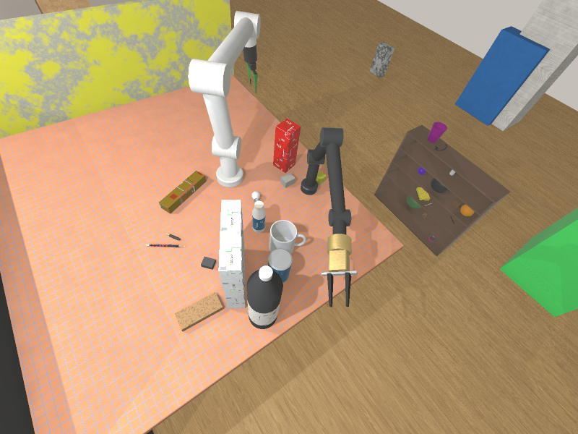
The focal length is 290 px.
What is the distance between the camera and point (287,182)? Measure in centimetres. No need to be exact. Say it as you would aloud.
one hundred seventeen centimetres
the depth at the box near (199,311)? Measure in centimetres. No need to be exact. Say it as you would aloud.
eighty-seven centimetres
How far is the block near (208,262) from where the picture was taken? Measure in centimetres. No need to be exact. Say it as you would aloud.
ninety-six centimetres
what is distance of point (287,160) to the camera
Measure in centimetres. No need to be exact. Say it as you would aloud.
one hundred nineteen centimetres
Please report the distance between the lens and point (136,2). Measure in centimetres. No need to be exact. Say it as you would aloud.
one hundred fifteen centimetres
